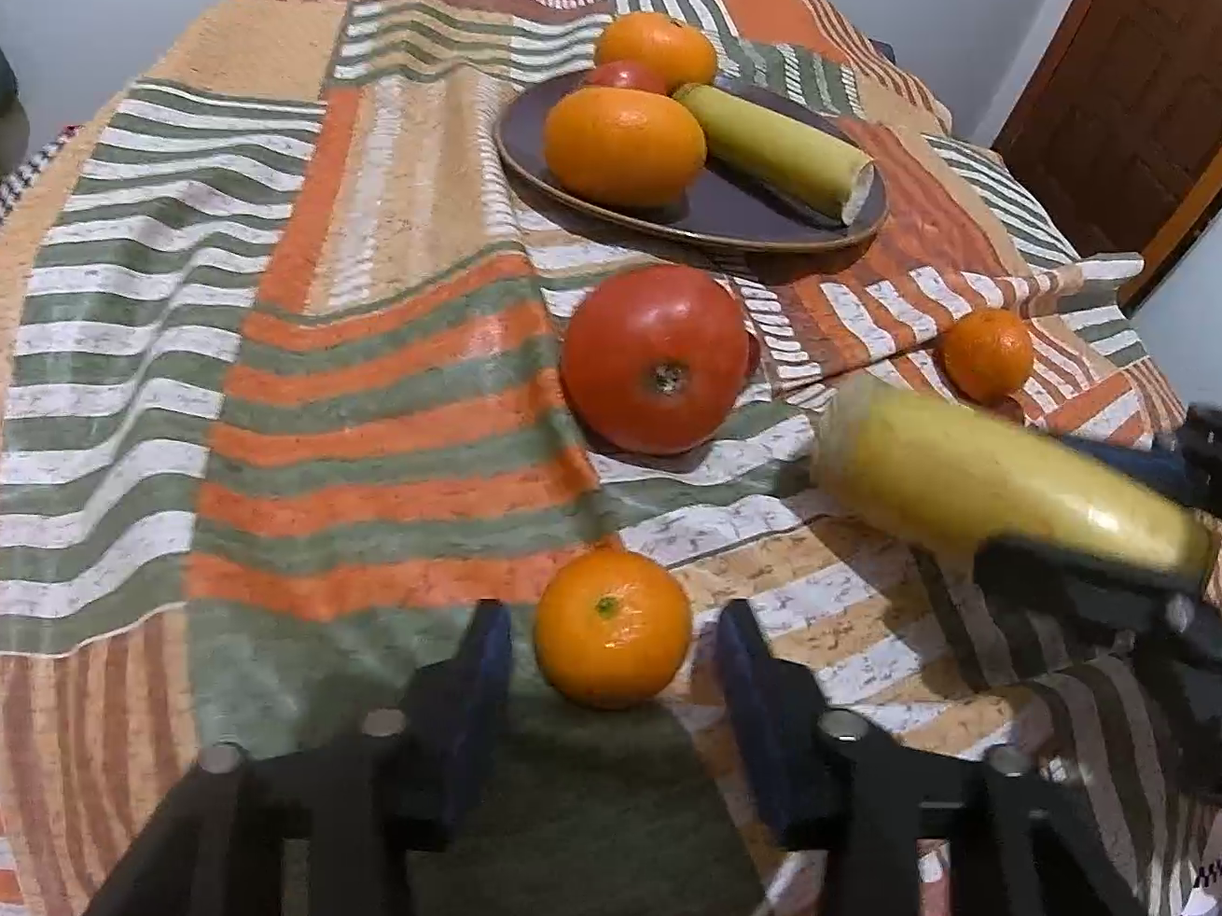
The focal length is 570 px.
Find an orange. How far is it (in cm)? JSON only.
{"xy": [613, 623], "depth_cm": 10.5}
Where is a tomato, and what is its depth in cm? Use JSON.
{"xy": [654, 362], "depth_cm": 12.7}
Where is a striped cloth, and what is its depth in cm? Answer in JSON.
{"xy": [240, 417], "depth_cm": 14.3}
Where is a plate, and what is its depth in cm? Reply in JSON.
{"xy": [727, 210], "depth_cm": 22.9}
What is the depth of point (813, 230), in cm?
22.1
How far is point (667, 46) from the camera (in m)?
0.231
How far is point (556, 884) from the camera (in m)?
0.092
